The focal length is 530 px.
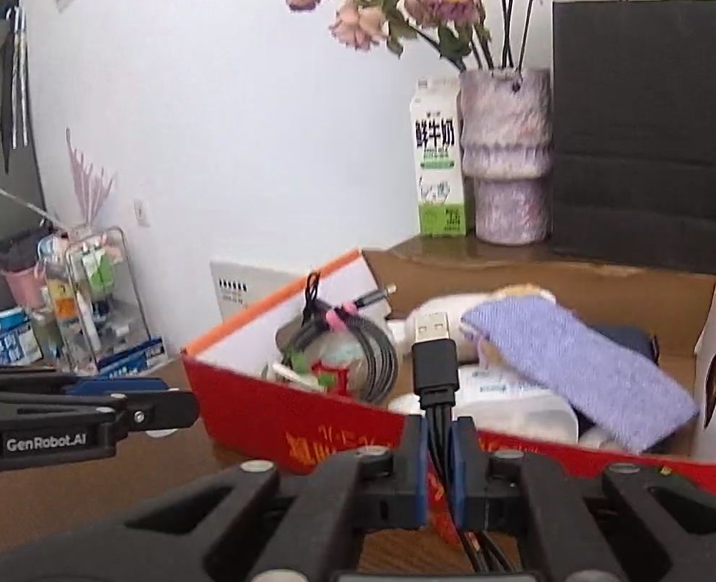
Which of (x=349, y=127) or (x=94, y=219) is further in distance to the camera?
(x=94, y=219)

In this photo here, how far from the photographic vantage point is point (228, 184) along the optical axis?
1.273 metres

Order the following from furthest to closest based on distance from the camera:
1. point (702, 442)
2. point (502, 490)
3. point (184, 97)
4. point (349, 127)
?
point (184, 97)
point (349, 127)
point (702, 442)
point (502, 490)

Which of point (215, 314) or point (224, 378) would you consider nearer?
point (224, 378)

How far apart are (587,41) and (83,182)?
194.3 centimetres

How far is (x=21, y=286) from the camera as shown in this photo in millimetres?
2069

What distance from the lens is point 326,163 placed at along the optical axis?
1040mm

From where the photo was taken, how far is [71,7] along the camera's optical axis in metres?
1.633

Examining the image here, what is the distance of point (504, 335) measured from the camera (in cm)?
31.4

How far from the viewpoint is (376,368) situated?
1.231ft

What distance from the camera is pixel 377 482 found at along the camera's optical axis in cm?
9.5

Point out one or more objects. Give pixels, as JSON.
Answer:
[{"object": "black cable", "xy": [435, 366]}]

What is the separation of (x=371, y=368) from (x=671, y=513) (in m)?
0.310

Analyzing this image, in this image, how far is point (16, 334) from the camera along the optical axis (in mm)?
2216

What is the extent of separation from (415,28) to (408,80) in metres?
0.205

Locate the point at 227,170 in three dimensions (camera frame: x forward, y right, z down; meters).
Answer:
(1.259, -0.325, -0.293)

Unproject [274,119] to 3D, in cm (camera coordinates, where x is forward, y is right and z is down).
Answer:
(109.8, -18.6, -36.5)

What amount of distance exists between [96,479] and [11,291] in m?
2.483
